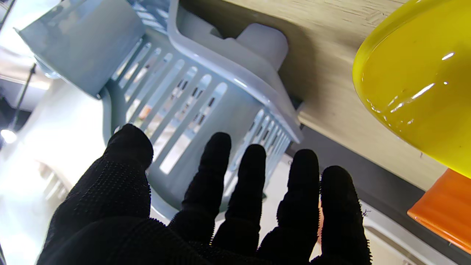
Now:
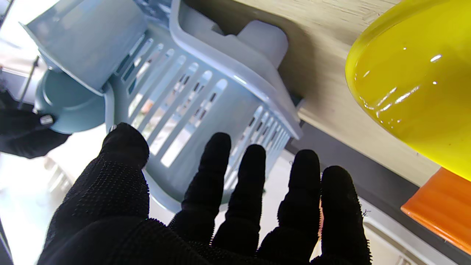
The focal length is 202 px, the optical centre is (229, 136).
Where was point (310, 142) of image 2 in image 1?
[310, 145]
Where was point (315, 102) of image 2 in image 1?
[316, 105]
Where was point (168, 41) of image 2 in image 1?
[166, 46]
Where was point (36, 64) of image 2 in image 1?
[34, 71]
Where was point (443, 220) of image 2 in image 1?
[452, 225]
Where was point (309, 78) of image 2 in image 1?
[309, 81]
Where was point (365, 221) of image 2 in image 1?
[366, 224]
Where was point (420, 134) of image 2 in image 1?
[429, 137]
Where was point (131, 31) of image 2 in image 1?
[128, 35]
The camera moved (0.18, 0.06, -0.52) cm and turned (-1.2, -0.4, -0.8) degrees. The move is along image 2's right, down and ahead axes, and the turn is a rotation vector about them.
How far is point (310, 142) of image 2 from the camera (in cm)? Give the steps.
In image 1: (310, 145)
Lens distortion: small
Corrected for the turn = (310, 145) rotated by (1.2, 0.4, 0.8) degrees = (311, 142)
Shift in x = 311 − 310 = 1 px, too small to triangulate
Depth ≈ 56.6 cm
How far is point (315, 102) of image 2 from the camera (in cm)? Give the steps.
In image 1: (316, 105)
Lens distortion: small
Corrected for the turn = (316, 105) rotated by (1.2, 0.4, 0.8) degrees = (318, 102)
Shift in x = 318 − 315 = 3 px, too small to triangulate
Depth ≈ 34.1 cm
